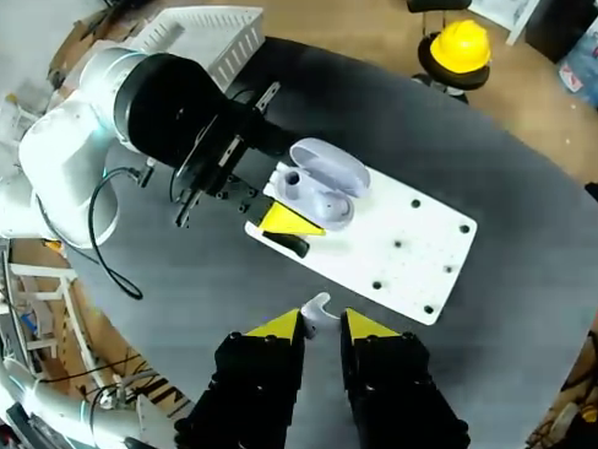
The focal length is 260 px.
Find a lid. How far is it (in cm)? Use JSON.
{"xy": [327, 163], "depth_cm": 13.8}
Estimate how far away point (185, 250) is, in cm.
36.9
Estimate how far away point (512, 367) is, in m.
0.296
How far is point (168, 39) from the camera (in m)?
0.444
